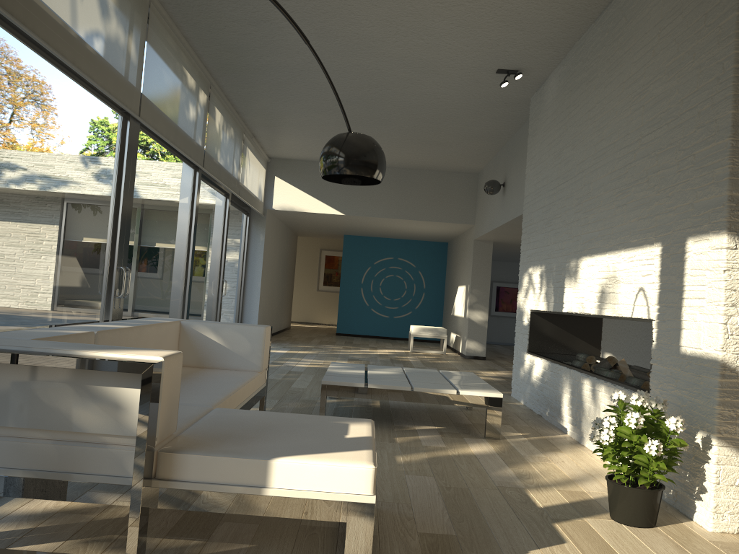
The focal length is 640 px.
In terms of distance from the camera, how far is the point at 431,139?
28.1ft

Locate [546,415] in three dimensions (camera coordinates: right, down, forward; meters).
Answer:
(1.44, 1.19, 5.19)

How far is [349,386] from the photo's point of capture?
4.29m

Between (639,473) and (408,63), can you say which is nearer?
(639,473)

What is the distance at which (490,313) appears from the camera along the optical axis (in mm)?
14966

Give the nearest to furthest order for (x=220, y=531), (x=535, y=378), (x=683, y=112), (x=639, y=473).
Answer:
(x=220, y=531) < (x=639, y=473) < (x=683, y=112) < (x=535, y=378)

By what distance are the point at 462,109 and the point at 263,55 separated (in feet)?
7.74

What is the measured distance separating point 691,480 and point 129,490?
2.40 meters

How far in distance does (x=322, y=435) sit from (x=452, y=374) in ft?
10.1

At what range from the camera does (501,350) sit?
13172 millimetres

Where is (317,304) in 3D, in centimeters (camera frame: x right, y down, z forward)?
(-145, 98, 1773)

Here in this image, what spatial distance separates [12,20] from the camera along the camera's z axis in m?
3.05

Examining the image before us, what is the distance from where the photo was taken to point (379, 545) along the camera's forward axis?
2298 mm

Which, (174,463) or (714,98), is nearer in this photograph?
(174,463)

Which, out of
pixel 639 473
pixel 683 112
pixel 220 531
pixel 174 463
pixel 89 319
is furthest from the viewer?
pixel 89 319

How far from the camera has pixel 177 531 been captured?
229 centimetres

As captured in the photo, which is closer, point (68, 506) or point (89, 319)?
point (68, 506)

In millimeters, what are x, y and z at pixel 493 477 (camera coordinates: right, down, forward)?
(642, 1086, 3321)

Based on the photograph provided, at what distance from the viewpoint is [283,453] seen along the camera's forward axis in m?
2.04

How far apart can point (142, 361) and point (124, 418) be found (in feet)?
0.63

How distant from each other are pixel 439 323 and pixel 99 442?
1214cm

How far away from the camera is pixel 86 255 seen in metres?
4.21

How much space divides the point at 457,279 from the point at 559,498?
9.07 metres
